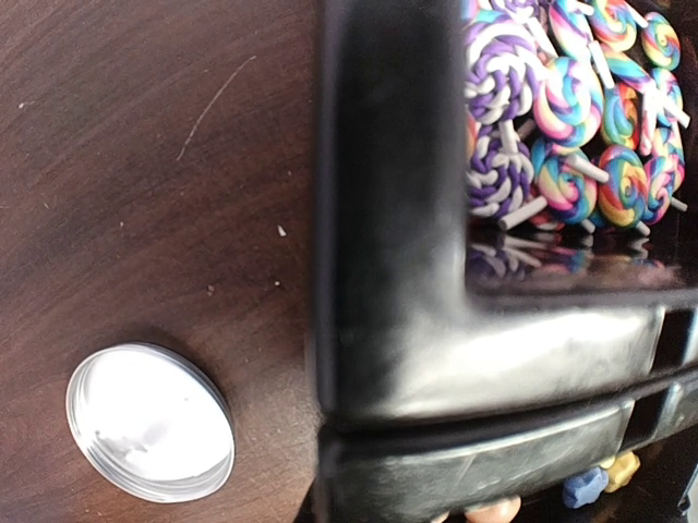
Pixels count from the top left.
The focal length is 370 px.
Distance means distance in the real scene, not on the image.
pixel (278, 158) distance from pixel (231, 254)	44 mm
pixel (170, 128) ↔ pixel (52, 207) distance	69 mm
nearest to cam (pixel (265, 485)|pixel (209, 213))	pixel (209, 213)
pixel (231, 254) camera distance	146 mm
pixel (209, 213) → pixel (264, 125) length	42 mm
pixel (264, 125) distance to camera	140 mm
